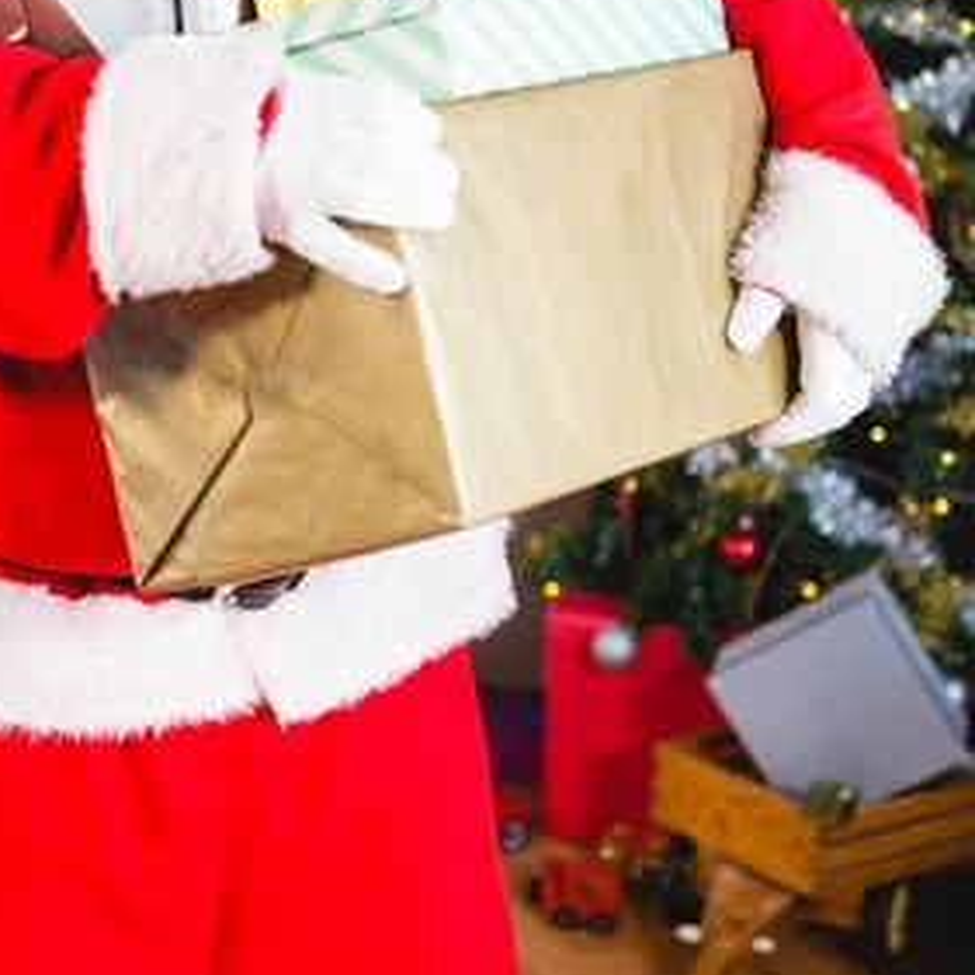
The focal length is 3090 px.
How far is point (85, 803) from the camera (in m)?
2.276
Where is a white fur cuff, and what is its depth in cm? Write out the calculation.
Position in the image: (175, 164)
Opposite edges: (154, 293), (199, 43)
Span in the image = sqrt((199 - 154)^2 + (293 - 43)^2) = 254 px
True span ≈ 15.9 cm
Depth = focal length * true span / span in the image = 3090 * 15.9 / 254 = 193.4 cm
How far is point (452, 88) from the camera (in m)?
1.976
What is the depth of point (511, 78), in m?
2.014
